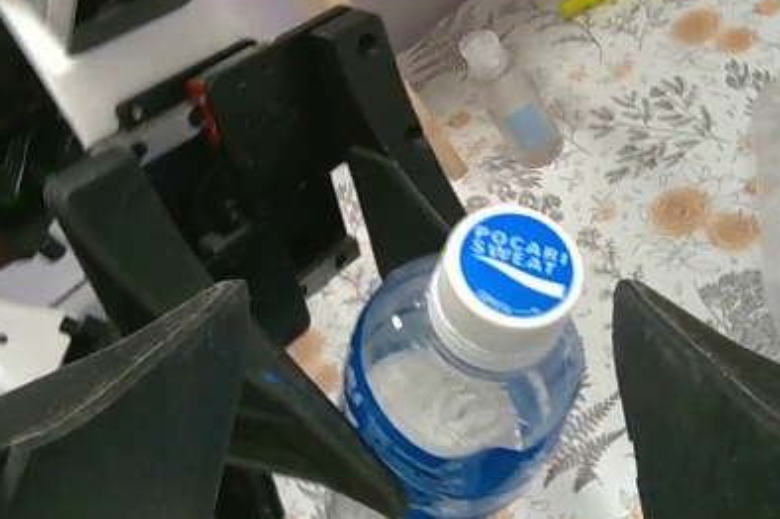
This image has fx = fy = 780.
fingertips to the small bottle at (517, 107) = 43 centimeters.
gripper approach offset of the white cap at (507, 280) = 1 centimeter.
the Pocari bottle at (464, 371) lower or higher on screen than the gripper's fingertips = Lower.
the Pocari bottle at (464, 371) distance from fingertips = 4 centimeters.
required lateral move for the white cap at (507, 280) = Right.
